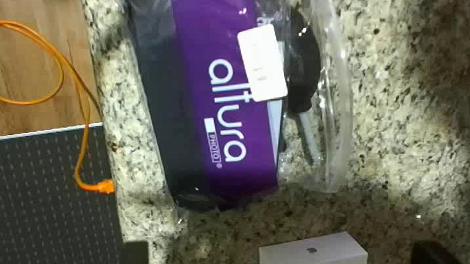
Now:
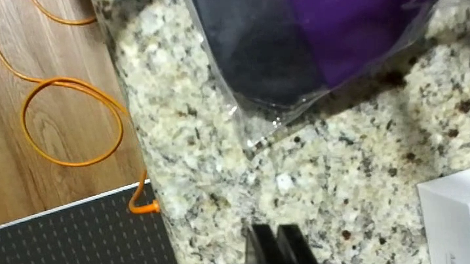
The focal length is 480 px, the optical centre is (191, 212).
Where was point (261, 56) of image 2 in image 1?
[191, 196]
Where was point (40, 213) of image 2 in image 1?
out of view
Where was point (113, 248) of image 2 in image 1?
[40, 179]
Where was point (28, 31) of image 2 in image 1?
out of view
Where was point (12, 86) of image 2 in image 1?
out of view
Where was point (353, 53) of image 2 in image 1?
[233, 203]
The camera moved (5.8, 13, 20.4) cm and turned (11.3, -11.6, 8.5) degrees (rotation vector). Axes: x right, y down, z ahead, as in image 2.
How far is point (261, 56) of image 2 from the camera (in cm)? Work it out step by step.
Match in image 1: (191, 196)
Lens distortion: small
Corrected for the turn = (191, 196) rotated by (-11.3, 11.6, -8.5) degrees = (295, 285)
Parallax in y = 285 - 56 = 229 px
Pixels from centre = 285 - 212 = 73 px
Depth = (focal length · move down - pixels from centre · move ahead) / parallax = (480 · 13 - 73 · 20.4) / 229 = (6240 - 1489.2) / 229 = 4750.8 / 229 = 20.7 cm
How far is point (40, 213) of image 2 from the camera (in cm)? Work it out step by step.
Match in image 1: out of view, so can't triangulate
Depth ≈ 112.4 cm
